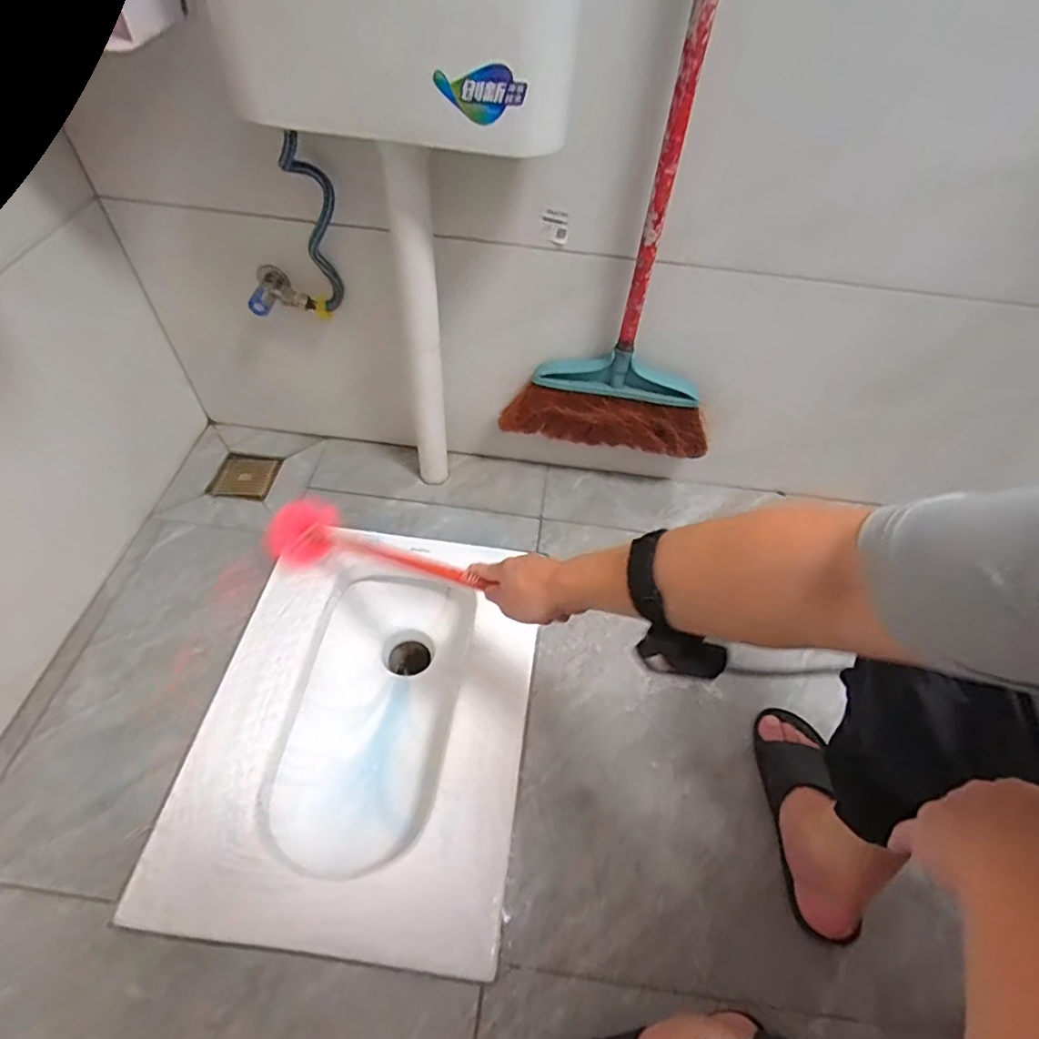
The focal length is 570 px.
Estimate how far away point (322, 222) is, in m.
0.684
